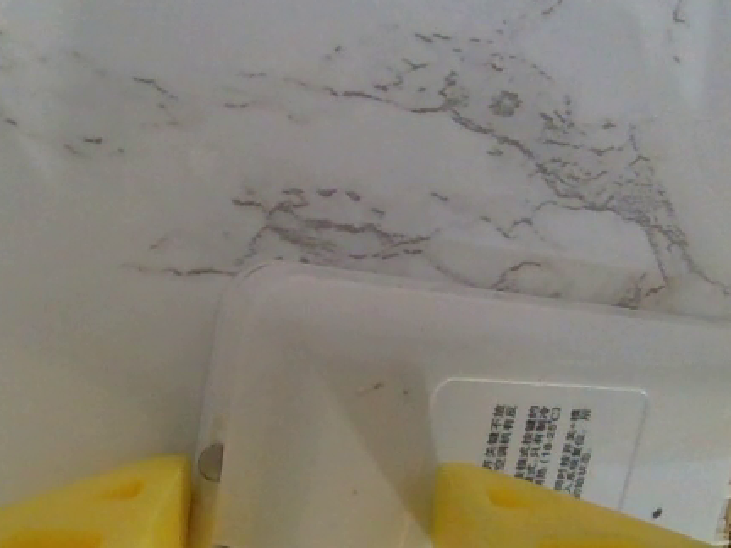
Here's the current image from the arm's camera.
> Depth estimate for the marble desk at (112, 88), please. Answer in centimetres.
approx. 7.9cm
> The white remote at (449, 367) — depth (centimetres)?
approx. 8.9cm
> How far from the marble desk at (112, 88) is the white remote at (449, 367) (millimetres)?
approx. 55mm
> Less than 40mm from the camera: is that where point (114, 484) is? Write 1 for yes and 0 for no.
0
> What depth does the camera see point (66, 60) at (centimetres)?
approx. 7.6cm
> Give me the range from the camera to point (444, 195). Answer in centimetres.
approx. 10.5cm
